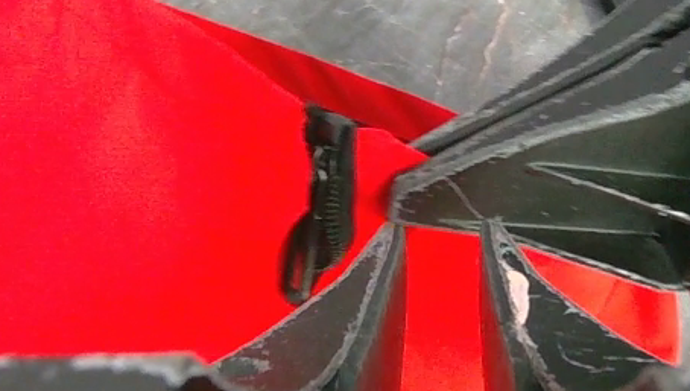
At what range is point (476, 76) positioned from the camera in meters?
0.35

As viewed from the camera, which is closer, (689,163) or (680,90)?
(680,90)

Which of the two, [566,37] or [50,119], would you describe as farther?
[566,37]

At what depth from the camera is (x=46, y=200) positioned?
0.28 metres

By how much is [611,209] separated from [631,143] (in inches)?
0.84

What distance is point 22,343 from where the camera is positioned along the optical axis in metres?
0.27

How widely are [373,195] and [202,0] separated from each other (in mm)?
207

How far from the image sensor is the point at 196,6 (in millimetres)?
328

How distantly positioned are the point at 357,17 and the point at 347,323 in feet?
0.89

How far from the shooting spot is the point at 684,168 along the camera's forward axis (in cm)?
15.1

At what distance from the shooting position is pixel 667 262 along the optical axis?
6.41 inches

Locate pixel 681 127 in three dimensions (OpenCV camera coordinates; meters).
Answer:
(0.078, -0.016, 0.141)

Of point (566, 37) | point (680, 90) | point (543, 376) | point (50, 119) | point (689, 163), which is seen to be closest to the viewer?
point (543, 376)

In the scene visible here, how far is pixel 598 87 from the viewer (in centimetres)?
13.9

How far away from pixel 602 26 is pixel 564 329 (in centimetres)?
9.1

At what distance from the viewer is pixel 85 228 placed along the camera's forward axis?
0.28 m

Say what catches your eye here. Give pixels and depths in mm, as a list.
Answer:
- black zipper slider (318, 203): 160 mm

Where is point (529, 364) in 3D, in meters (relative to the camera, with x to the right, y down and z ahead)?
(0.022, 0.020, 0.077)
